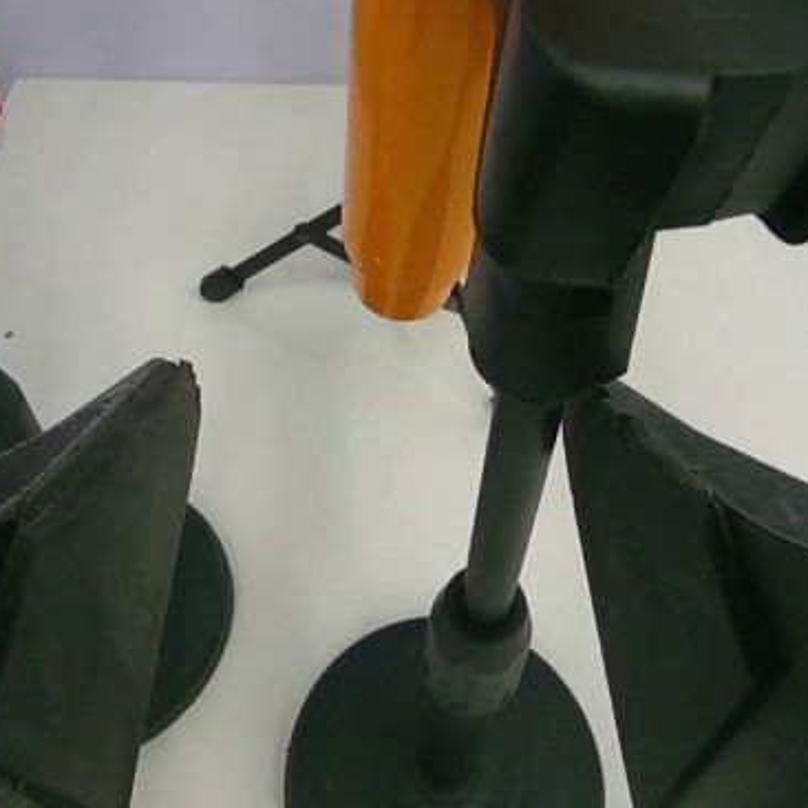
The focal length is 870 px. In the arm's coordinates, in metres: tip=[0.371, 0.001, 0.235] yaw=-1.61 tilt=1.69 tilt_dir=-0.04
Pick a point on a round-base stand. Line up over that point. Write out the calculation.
Round-base stand: at (360, 731)
Going straight down, the gripper lands at: (374, 768)
Error right in the image: about -0.005 m
Error up in the image: about 0.012 m
Image right, in the arm's axes = (cos(yaw), sin(yaw)) = (cos(-1.61), sin(-1.61)) = (-0.039, -0.999)
Image up, in the arm's axes = (-sin(yaw), cos(yaw)) = (0.999, -0.039)
Move = error right * image right + error up * image up = -0.005 * (-0.039, -0.999) + 0.012 * (0.999, -0.039) = (0.012, 0.005) m
Goal = tip + move = (0.371, 0.001) + (0.012, 0.005) = (0.383, 0.006) m
Length of the move = sqrt(0.012^2 + 0.005^2) = 0.013 m
Lined up before the move (within 0.02 m)? 0.013 < 0.02, so yes
